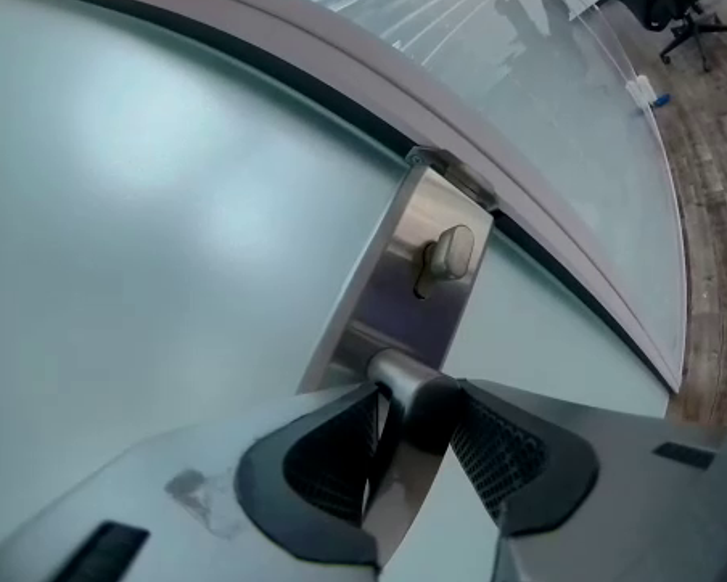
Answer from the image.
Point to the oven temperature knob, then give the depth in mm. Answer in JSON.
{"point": null, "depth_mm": null}
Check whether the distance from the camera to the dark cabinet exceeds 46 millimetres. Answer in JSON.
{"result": null}
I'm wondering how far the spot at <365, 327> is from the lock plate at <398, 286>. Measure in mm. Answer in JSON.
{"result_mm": 26}
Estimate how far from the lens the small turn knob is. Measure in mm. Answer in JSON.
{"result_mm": 114}
